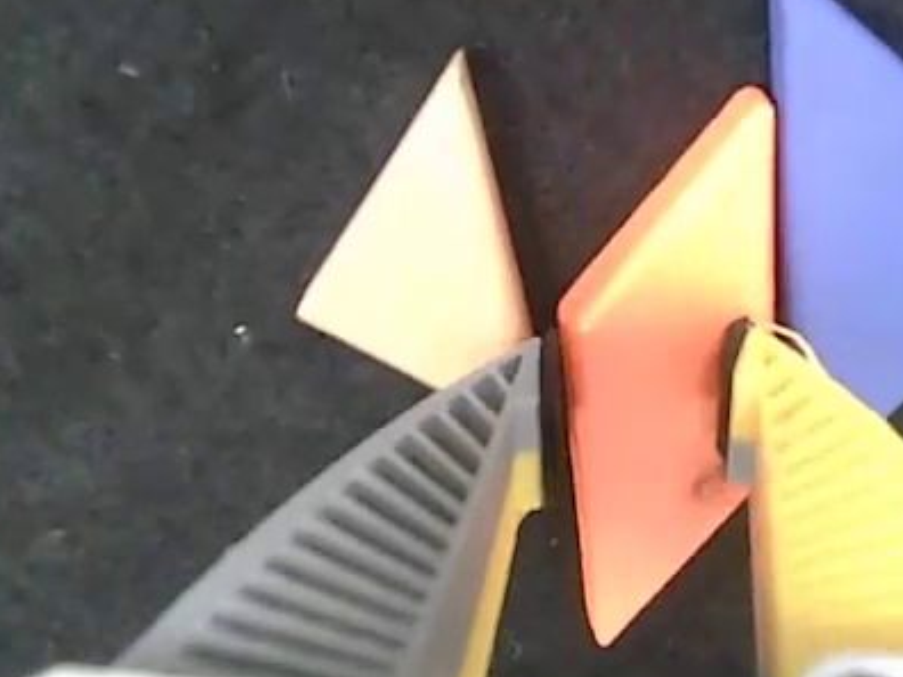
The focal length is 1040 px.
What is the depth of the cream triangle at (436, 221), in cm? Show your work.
Physical span ≈ 2.0 cm
Endpoints: (372, 181), (521, 275)
Apparent span = √((521 - 372)² + (275 - 181)²) = 176 px
Depth = focal length × physical span / apparent span = 1040 × 2.0 / 176 = 11.8 cm
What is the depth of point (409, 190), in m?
0.116
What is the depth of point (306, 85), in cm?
11.3
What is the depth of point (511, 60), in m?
0.113
